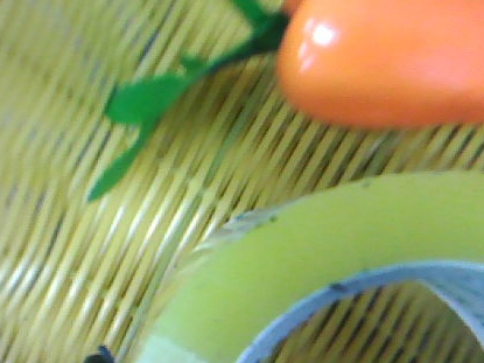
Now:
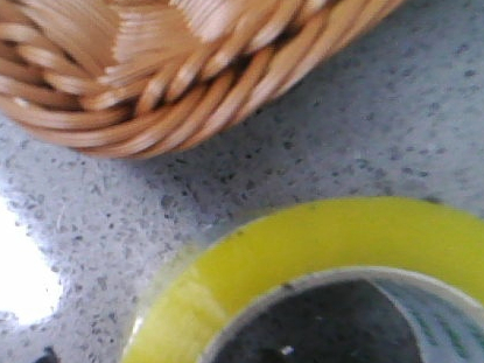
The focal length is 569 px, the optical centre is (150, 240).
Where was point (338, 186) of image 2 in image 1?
out of view
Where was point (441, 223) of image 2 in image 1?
out of view
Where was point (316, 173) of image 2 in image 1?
out of view
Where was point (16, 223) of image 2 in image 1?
out of view
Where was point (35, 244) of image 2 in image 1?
out of view
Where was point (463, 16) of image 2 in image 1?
out of view
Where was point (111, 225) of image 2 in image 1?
out of view
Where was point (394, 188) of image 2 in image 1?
out of view
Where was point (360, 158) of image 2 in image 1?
out of view
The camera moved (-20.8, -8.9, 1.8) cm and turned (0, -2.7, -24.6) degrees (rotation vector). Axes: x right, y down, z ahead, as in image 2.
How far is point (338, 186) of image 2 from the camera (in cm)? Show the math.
In image 1: out of view, so can't triangulate
Depth by eye ~ 16.4 cm
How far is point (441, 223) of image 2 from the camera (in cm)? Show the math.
In image 1: out of view, so can't triangulate
Depth by eye ~ 11.6 cm
